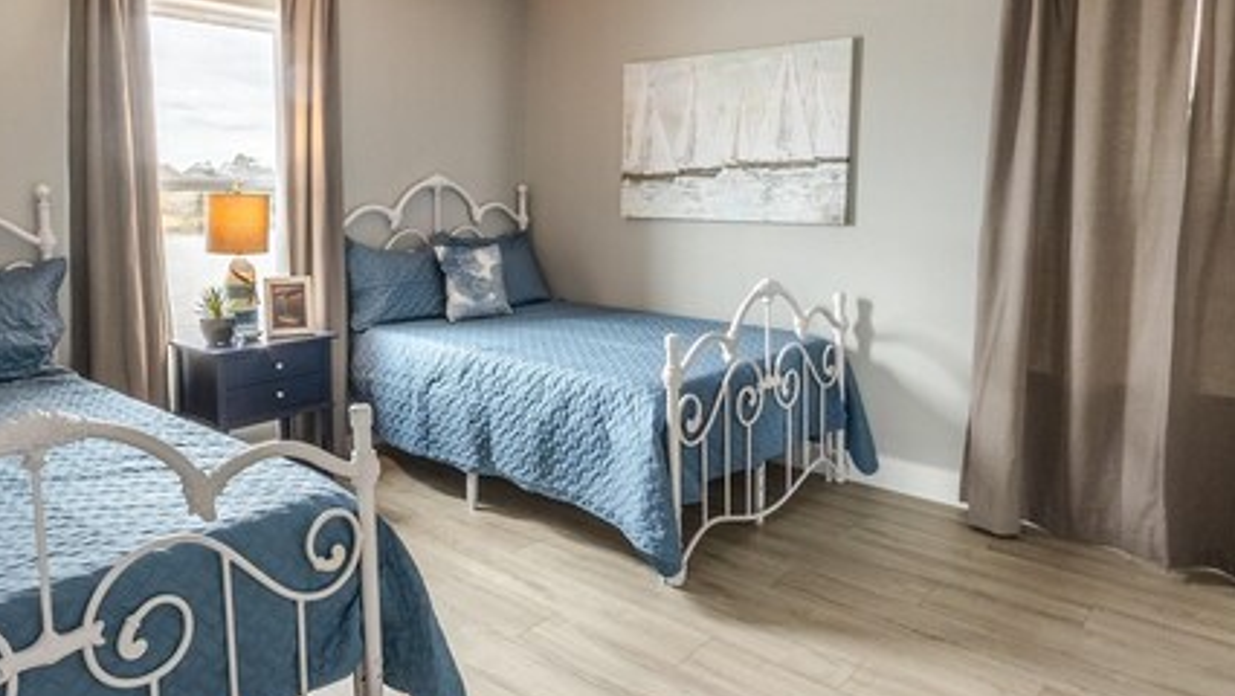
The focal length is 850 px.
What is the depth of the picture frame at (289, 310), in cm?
353.1
